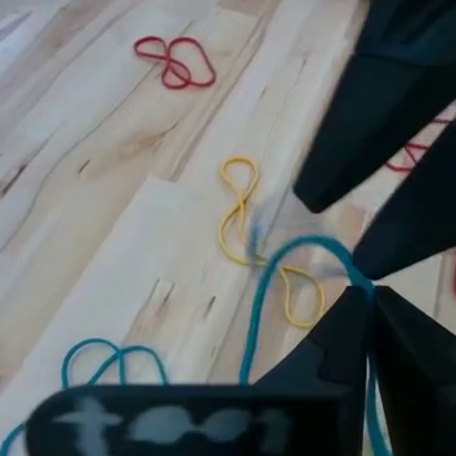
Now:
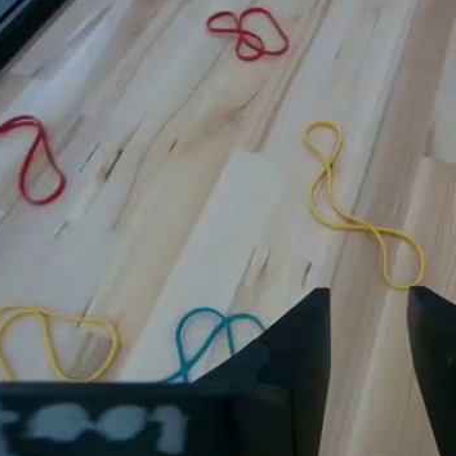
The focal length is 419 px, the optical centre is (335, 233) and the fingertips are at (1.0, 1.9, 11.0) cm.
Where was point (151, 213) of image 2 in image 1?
[50, 235]
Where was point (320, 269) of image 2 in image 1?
[223, 304]
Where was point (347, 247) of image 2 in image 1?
[251, 283]
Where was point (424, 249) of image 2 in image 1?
[326, 289]
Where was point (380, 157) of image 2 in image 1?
[294, 197]
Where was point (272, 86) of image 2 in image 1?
[195, 117]
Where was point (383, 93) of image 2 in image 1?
[303, 135]
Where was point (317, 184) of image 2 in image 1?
[229, 219]
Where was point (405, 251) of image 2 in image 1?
[307, 290]
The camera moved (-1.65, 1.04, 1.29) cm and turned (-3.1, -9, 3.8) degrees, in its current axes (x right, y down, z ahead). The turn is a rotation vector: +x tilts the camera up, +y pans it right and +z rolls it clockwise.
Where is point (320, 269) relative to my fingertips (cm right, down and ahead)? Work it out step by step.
In image 1: (223, 304)
Lens distortion: small
Corrected for the turn = (223, 304) rotated by (3.1, 9, -3.8) degrees = (296, 284)
Disparity in x = 296 - 320 = -24 px
Pixels from centre = 296 - 335 = -39 px
Depth = (focal length · move right - pixels from centre · move ahead) / disparity = (419 · (-1.65) - (-39) · 1.29) / (-24) = (-691.35 - (-50.31)) / (-24) = -641.04 / (-24) = 26.7 cm
Right of the camera = (x - centre x) · depth / focal length = (320 - 335) · 26.7 / 419 = -1.0 cm
Down from the camera = (y - centre y) · depth / focal length = (269 - 233) · 26.7 / 419 = 2.3 cm
Offset = (right, down, depth) - fingertips = (-1.0, 2.3, 26.7) - (1.0, 1.9, 11.0) = (-2.0, 0.4, 15.7) cm
If I closed now, would that point be between the fingertips? no
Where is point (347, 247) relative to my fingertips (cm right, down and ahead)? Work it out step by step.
In image 1: (251, 283)
Lens distortion: small
Corrected for the turn = (251, 283) rotated by (3.1, 9, -3.8) degrees = (321, 263)
Disparity in x = 321 - 347 = -26 px
Pixels from centre = 321 - 335 = -14 px
Depth = (focal length · move right - pixels from centre · move ahead) / disparity = (419 · (-1.65) - (-14) · 1.29) / (-26) = (-691.35 - (-18.06)) / (-26) = -673.29 / (-26) = 25.9 cm
Right of the camera = (x - centre x) · depth / focal length = (347 - 335) · 25.9 / 419 = 0.7 cm
Down from the camera = (y - centre y) · depth / focal length = (247 - 233) · 25.9 / 419 = 0.9 cm
Offset = (right, down, depth) - fingertips = (0.7, 0.9, 25.9) - (1.0, 1.9, 11.0) = (-0.3, -1.0, 14.9) cm
If I closed now, would that point be between the fingertips? no
